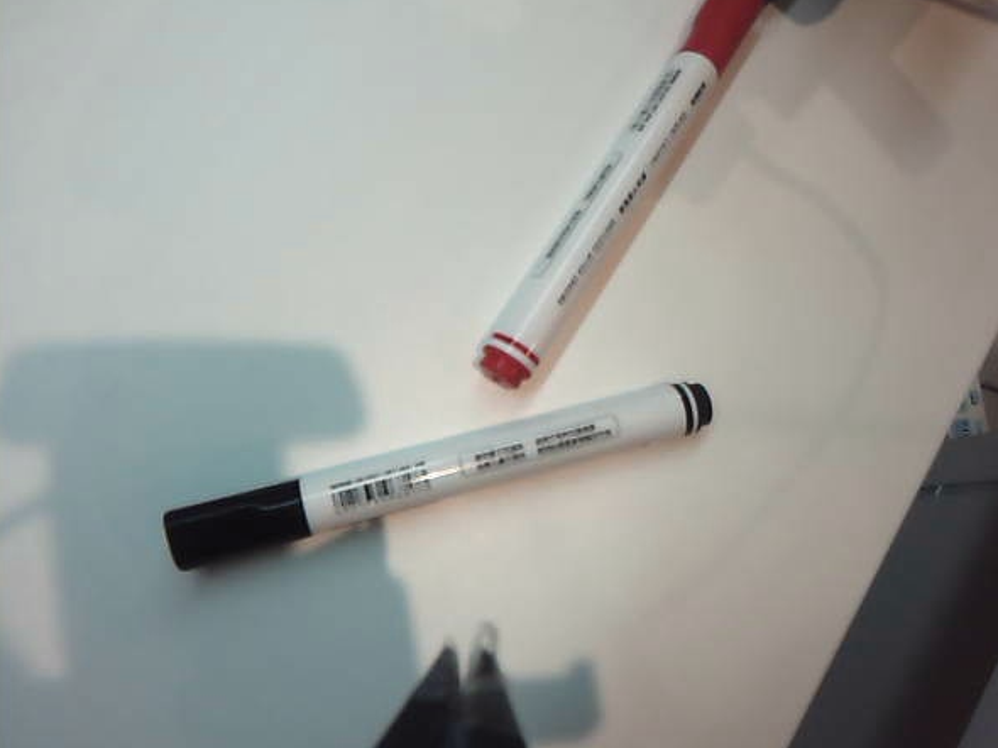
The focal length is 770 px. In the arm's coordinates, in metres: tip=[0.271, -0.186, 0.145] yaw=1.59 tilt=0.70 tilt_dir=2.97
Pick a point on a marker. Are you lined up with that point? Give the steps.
Marker: at (352, 493)
Where the gripper would land if lowered straight down: (435, 587)
Error right in the picture ≈ -0.023 m
Error up in the picture ≈ 0.023 m
Picture right, in the arm's axes = (cos(yaw), sin(yaw)) = (cos(1.59), sin(1.59)) = (-0.019, 1.000)
Picture up, in the arm's axes = (-sin(yaw), cos(yaw)) = (-1.000, -0.019)
Move = error right · picture right + error up · picture up = -0.023 · (-0.019, 1.000) + 0.023 · (-1.000, -0.019) = (-0.023, -0.023) m
Target = tip + move = (0.271, -0.186) + (-0.023, -0.023) = (0.248, -0.209) m
Length of the move = √((-0.023)² + (-0.023)²) = 0.033 m
Lined up (within 0.02 m)? 0.033 ≥ 0.02, so no
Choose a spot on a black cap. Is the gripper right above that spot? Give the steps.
Black cap: at (213, 530)
Where the gripper would land if lowered straight down: (435, 587)
Error right in the picture ≈ -0.054 m
Error up in the picture ≈ 0.014 m
Picture right, in the arm's axes = (cos(yaw), sin(yaw)) = (cos(1.59), sin(1.59)) = (-0.019, 1.000)
Picture up, in the arm's axes = (-sin(yaw), cos(yaw)) = (-1.000, -0.019)
Move = error right · picture right + error up · picture up = -0.054 · (-0.019, 1.000) + 0.014 · (-1.000, -0.019) = (-0.013, -0.054) m
Target = tip + move = (0.271, -0.186) + (-0.013, -0.054) = (0.258, -0.240) m
Length of the move = √((-0.013)² + (-0.054)²) = 0.056 m
Lined up (within 0.02 m)? 0.056 ≥ 0.02, so no
